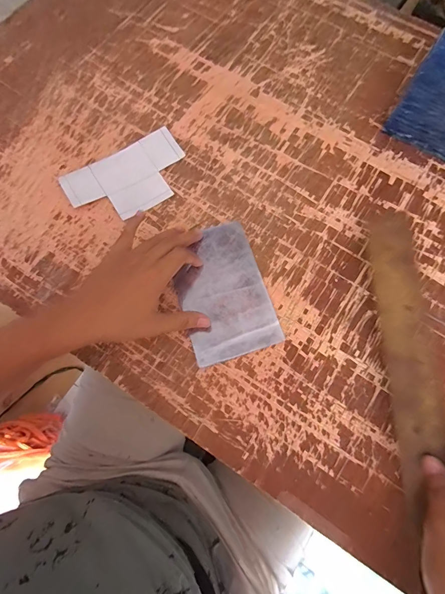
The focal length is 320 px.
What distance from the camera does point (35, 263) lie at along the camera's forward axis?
16.08 inches

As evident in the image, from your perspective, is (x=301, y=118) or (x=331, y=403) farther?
(x=301, y=118)

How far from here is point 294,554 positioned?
1.633 feet

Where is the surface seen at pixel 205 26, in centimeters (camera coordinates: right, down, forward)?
(-3.0, -46.3, 54.3)

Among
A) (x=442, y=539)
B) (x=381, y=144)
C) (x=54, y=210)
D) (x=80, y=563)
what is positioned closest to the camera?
(x=442, y=539)

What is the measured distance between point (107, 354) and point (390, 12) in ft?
2.478

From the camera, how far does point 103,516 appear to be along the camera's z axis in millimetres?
354

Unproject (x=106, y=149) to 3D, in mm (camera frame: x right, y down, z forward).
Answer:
(-169, -214, 462)

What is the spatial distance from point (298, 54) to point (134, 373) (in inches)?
22.29

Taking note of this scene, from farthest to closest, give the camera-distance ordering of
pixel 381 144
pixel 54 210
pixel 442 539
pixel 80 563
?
pixel 381 144
pixel 54 210
pixel 80 563
pixel 442 539

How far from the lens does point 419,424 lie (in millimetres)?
321

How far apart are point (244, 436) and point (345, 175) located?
0.377 meters

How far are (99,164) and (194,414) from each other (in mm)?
360

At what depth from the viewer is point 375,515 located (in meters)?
0.326

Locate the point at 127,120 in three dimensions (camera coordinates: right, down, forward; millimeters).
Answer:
(-144, -266, 478)

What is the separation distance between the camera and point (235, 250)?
16.29 inches

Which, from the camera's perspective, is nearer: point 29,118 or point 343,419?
point 343,419

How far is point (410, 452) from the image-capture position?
31.7 cm

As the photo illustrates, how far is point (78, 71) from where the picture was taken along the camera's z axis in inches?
19.91

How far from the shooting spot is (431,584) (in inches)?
9.67

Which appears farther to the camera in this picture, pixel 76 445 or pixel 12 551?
pixel 76 445

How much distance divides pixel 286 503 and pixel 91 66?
66.8 centimetres

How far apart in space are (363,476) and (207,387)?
0.190m
